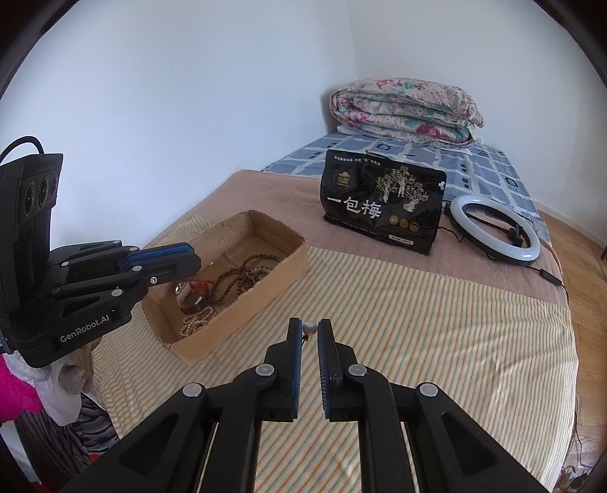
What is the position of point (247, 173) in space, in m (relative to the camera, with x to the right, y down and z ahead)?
(-0.188, -0.292, 0.706)

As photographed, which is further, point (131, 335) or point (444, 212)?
point (444, 212)

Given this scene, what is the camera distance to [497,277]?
1.040ft

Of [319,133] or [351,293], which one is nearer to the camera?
[351,293]

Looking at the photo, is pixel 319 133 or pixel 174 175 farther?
pixel 319 133

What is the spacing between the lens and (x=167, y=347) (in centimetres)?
23.5

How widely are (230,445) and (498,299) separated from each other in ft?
1.36

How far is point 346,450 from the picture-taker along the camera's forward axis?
0.621 feet

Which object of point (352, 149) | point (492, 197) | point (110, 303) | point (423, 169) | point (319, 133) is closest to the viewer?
point (110, 303)

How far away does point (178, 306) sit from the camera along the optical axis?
1.166ft

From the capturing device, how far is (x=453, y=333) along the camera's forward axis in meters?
0.26

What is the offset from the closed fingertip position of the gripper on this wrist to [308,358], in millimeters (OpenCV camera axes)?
(3, 83, 149)

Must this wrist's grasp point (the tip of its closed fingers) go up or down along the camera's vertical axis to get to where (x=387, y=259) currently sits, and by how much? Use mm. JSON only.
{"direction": "up", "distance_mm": 43}

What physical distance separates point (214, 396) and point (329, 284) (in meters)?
0.30

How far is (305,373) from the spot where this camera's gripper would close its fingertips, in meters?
0.17

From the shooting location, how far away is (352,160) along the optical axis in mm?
396

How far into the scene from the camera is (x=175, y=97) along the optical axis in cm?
43.2

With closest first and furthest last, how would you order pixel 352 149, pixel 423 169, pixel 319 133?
pixel 423 169 → pixel 352 149 → pixel 319 133

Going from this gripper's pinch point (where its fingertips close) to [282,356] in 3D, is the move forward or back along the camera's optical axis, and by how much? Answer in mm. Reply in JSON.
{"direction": "back", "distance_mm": 41}

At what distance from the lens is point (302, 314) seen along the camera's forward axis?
0.33 m

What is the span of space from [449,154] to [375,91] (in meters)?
0.44

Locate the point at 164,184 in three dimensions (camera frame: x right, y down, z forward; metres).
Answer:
(-0.382, -0.213, 0.523)

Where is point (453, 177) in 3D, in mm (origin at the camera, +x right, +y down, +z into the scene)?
(508, -295, 641)

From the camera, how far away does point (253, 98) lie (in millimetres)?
651

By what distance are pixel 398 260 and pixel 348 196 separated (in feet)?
0.50

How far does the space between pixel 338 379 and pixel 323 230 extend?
0.41 metres

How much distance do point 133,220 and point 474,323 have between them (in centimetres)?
74.6
